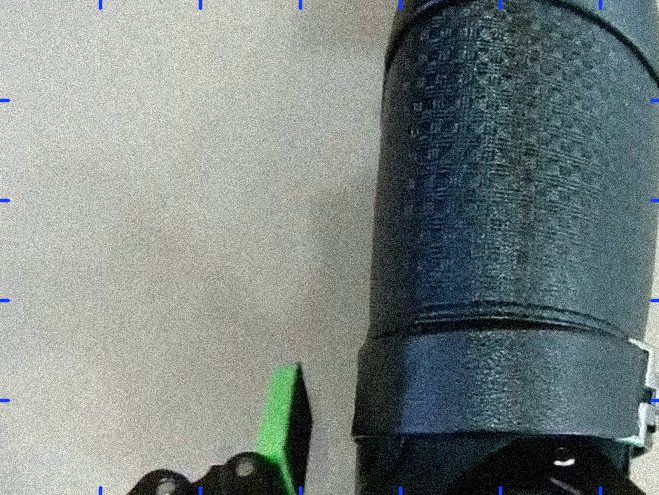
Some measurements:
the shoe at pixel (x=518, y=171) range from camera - 4.1 inches
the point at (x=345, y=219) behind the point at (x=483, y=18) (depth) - 2.5 inches
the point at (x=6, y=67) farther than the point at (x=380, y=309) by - 1.9 inches
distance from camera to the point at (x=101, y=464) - 8.4 inches
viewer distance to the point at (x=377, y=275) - 4.7 inches
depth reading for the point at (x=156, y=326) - 7.5 inches
